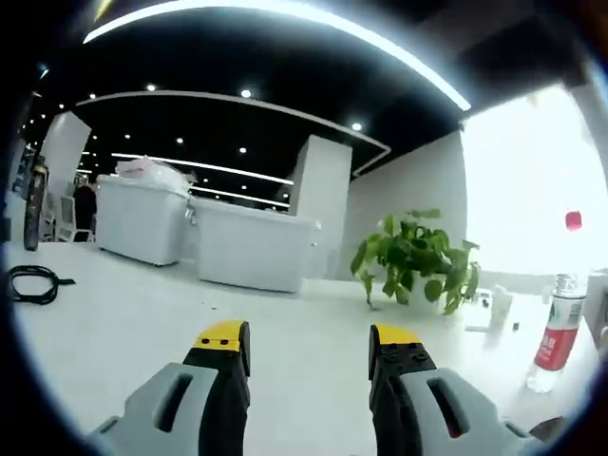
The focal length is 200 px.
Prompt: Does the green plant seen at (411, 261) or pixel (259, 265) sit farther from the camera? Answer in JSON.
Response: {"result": "pixel (259, 265)"}

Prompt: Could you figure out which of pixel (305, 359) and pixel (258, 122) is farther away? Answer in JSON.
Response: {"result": "pixel (258, 122)"}

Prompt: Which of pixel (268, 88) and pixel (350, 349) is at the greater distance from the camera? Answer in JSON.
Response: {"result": "pixel (268, 88)"}

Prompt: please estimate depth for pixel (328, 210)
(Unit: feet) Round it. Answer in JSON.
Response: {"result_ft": 9}

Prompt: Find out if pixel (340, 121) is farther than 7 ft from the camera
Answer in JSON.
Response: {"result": true}

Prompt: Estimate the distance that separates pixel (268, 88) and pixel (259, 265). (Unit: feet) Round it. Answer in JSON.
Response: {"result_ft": 9}

